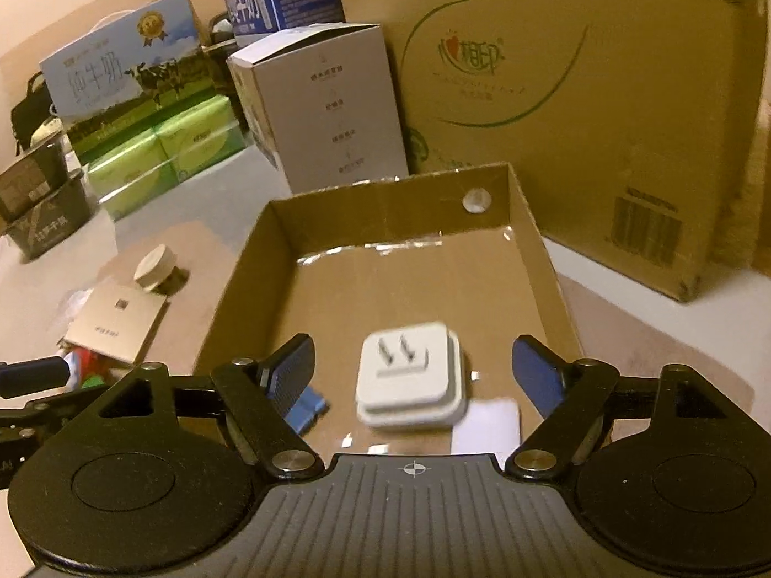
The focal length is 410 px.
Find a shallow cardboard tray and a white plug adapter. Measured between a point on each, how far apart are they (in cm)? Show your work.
Shallow cardboard tray: at (393, 198), depth ≈ 34.4 cm
White plug adapter: at (410, 377), depth ≈ 22.3 cm
Gap in the image plane ≈ 11.4 cm
Depth gap = 34.4 − 22.3 = 12.1 cm
Distance = √(gap in the image plane² + depth gap²) = √(11.4² + 12.1²) = 16.6 cm
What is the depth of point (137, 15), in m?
0.460
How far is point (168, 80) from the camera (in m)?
0.545
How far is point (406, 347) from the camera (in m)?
0.236
